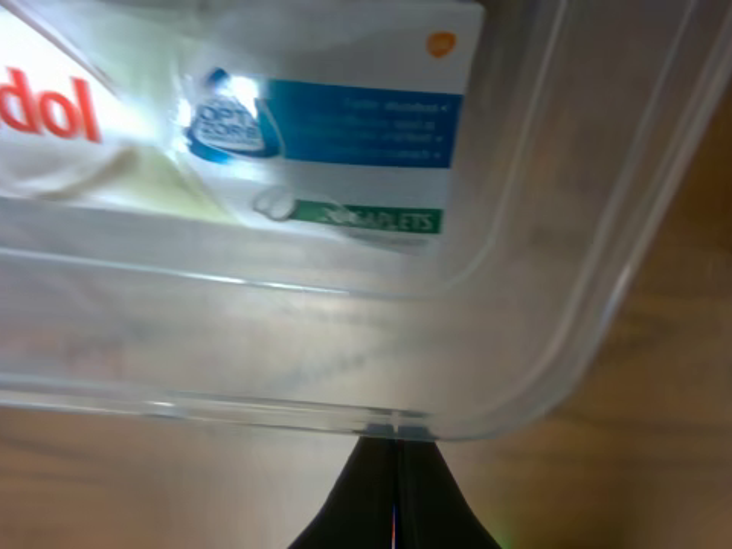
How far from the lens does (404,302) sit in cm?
18.4

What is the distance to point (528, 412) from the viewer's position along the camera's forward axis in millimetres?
210

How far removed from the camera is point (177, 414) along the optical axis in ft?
0.687

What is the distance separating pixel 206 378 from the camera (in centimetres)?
20.1

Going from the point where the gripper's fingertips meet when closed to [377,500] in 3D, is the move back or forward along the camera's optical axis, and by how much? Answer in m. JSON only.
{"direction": "back", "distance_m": 0.031}

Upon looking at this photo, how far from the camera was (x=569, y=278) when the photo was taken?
17.9 cm

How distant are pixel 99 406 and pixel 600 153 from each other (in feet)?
0.701

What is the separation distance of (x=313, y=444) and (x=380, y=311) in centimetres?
7.4

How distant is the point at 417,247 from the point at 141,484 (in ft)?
0.556

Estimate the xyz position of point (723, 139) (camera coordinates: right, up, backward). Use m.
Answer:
(0.118, 0.044, -0.155)

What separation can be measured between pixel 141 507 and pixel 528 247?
211mm

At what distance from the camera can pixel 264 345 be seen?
0.193 metres

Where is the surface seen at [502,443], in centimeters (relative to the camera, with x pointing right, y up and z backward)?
(6.1, -7.6, -21.8)

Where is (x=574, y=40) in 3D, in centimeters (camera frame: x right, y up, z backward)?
(6.2, 6.9, -14.2)

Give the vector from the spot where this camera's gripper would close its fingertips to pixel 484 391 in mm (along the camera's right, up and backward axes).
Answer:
(44, -14, -110)

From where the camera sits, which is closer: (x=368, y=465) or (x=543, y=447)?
(x=368, y=465)

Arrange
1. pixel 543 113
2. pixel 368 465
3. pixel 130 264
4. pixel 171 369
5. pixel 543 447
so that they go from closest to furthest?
pixel 368 465
pixel 543 113
pixel 130 264
pixel 171 369
pixel 543 447

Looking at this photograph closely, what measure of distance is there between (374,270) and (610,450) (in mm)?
145

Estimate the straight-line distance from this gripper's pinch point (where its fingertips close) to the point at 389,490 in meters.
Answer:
0.024

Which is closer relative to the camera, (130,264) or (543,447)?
(130,264)

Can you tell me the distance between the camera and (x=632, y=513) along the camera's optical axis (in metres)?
0.242

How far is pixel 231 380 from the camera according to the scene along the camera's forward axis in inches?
7.92

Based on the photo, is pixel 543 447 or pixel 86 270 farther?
pixel 543 447

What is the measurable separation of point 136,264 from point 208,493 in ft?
0.390

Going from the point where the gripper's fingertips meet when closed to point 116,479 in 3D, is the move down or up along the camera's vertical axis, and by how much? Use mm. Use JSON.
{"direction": "down", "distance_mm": 58}

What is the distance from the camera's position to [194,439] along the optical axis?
0.217 metres

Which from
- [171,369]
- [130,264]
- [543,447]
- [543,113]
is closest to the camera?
[543,113]
